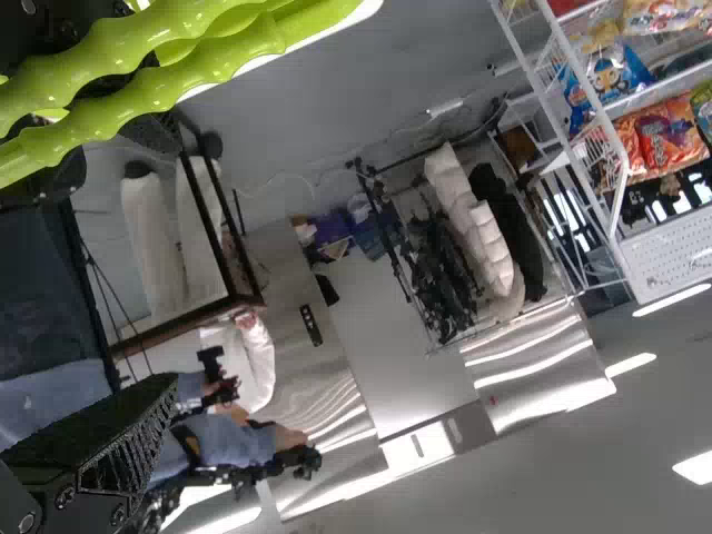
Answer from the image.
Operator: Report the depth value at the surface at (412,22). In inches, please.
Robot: 80.8 in.
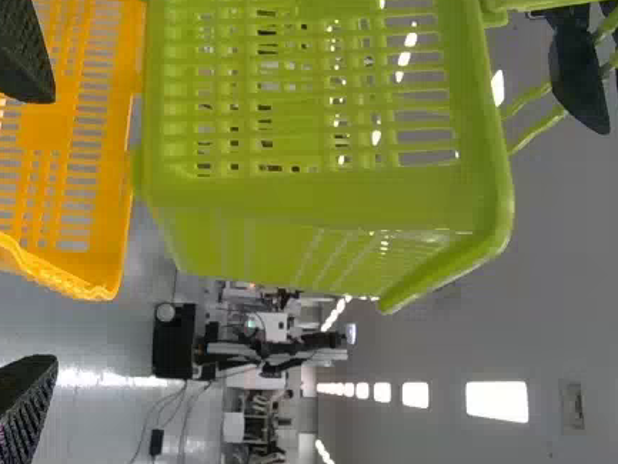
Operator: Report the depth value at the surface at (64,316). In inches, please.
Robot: 102.1 in.
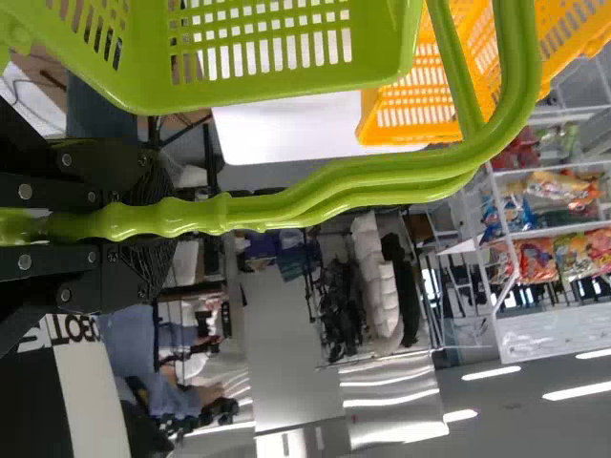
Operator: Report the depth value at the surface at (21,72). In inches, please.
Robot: 56.2 in.
